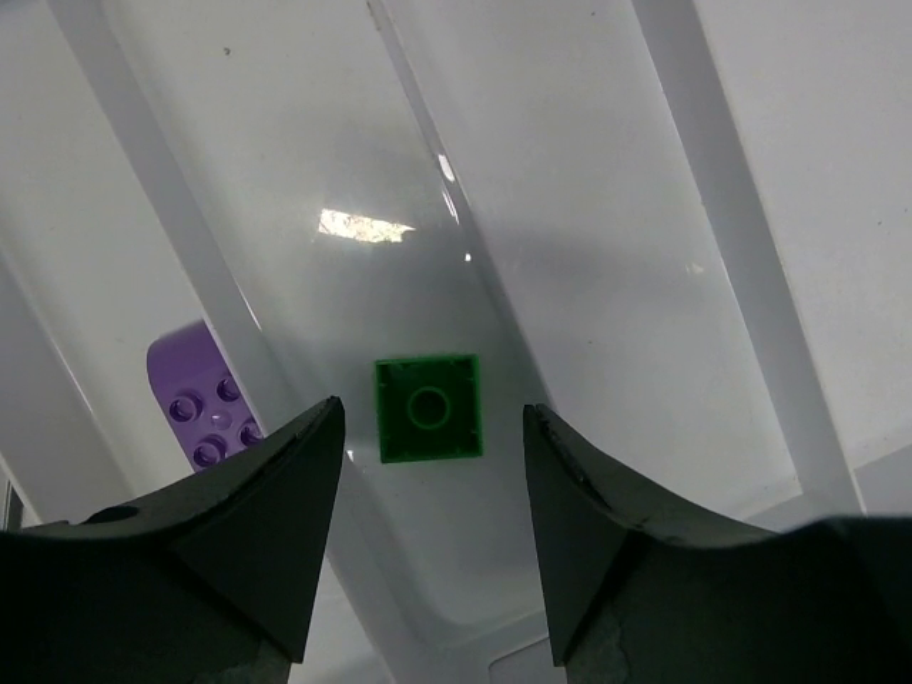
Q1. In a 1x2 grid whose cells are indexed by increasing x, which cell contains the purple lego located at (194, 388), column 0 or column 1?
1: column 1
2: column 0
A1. 2

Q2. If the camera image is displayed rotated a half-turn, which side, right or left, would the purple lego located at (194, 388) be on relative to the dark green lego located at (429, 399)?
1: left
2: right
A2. 2

